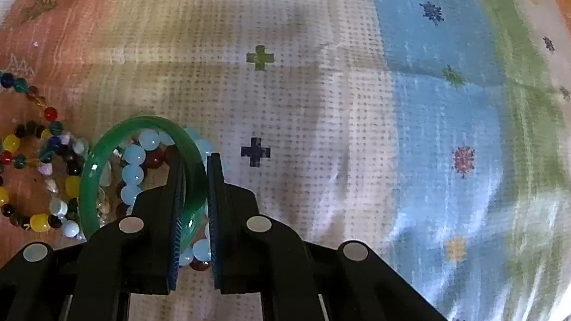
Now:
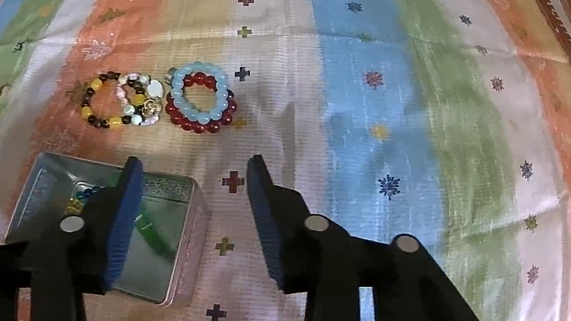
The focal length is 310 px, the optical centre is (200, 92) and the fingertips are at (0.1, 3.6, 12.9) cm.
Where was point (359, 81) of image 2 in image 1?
[445, 165]
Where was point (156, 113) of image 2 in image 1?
[100, 217]
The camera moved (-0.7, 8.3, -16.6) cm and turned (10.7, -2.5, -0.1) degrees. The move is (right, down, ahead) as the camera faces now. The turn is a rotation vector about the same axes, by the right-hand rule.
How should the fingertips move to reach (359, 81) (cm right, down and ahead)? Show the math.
In image 1: (445, 165)
Lens distortion: too large to triangulate
Depth ≈ 29.3 cm
Right of the camera ≈ 16.6 cm
Down from the camera ≈ -1.2 cm
From the fingertips = (right, down, depth) − fingertips = (16.6, -1.2, 29.3) − (0.1, 3.6, 12.9) = (16.5, -4.8, 16.4) cm
Between the fingers? no
